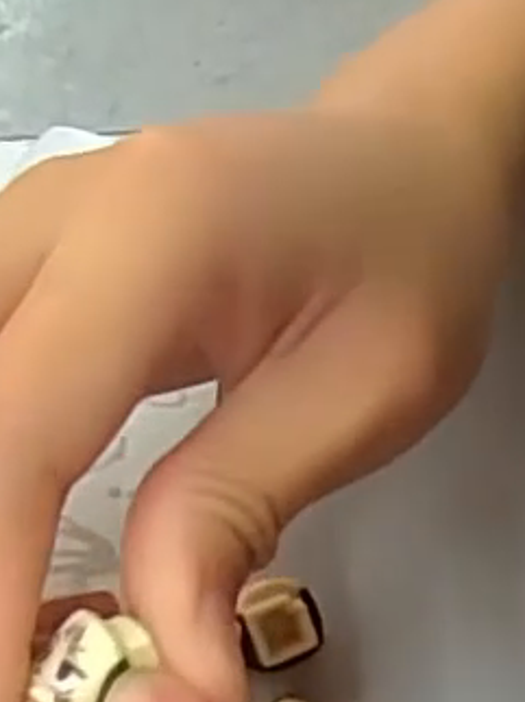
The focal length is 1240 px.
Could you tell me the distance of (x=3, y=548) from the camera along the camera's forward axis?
5.41 inches

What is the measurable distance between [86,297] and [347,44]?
186mm

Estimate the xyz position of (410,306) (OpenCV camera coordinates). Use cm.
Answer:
(2.0, -0.6, 17.2)

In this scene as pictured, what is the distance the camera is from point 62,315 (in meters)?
0.146

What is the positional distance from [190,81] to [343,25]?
0.042 metres

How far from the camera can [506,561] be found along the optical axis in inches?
9.47

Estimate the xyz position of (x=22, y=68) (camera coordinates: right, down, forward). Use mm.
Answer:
(-60, -70, 305)

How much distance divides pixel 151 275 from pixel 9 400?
0.022 metres

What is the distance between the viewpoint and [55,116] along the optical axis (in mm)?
298

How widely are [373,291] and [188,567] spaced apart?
0.154 ft

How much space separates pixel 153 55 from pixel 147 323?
175mm

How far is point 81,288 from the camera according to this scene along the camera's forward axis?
0.147 m

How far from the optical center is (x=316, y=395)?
0.167 metres

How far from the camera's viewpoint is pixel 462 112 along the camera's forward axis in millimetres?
205

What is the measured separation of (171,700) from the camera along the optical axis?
13.5 cm

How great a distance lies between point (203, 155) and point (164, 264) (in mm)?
16

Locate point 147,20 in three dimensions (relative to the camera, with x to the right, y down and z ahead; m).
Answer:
(-0.029, -0.084, 0.312)

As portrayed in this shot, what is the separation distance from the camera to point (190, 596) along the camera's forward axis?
0.146 m
